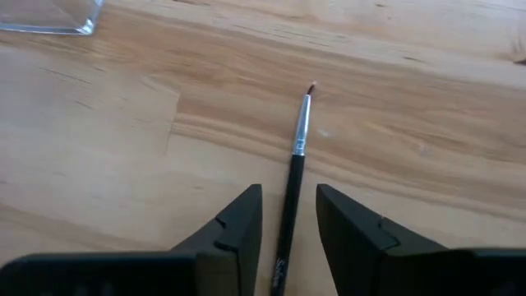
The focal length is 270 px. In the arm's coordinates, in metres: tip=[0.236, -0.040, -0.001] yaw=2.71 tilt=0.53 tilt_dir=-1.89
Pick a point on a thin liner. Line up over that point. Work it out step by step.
Thin liner: at (293, 172)
Where the gripper would land: (293, 193)
Offset right in the picture ≈ 0.001 m
Offset up in the picture ≈ 0.010 m
Picture right, in the arm's axes = (cos(yaw), sin(yaw)) = (cos(2.71), sin(2.71)) = (-0.908, 0.418)
Picture up, in the arm's axes = (-sin(yaw), cos(yaw)) = (-0.418, -0.908)
Move = offset right · picture right + offset up · picture up = 0.001 · (-0.908, 0.418) + 0.010 · (-0.418, -0.908) = (-0.005, -0.009) m
New position = tip + move = (0.236, -0.040) + (-0.005, -0.009) = (0.231, -0.049) m
Distance to move = √((-0.005)² + (-0.009)²) = 0.010 m
Already lined up (within 0.02 m)? 0.010 < 0.02, so yes
